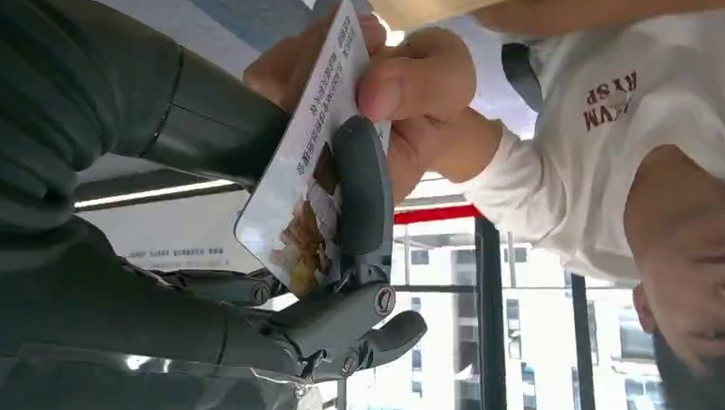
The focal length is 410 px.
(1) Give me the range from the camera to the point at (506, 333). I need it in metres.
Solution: 2.85
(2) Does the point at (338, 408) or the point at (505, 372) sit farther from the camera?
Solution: point at (338, 408)
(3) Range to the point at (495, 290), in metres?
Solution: 2.89
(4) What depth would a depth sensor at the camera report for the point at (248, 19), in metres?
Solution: 1.64
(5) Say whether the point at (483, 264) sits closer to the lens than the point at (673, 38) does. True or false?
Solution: False
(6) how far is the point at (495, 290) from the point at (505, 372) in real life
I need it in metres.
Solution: 0.55
